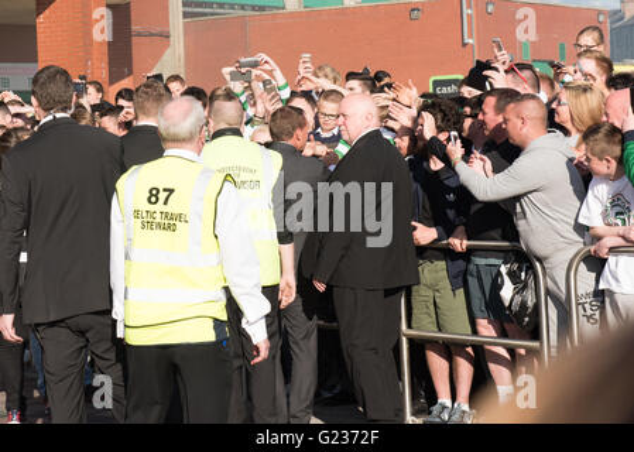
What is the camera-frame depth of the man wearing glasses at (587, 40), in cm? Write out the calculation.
Opposite edges: (573, 44), (605, 44)
Real size across the view ≈ 28.7 cm
Size in pixels = 605 - 573 = 32 px
Focal length ≈ 910 px
Distance from the camera = focal length · real size / size in pixels = 910 · 28.7 / 32 = 816.2 cm
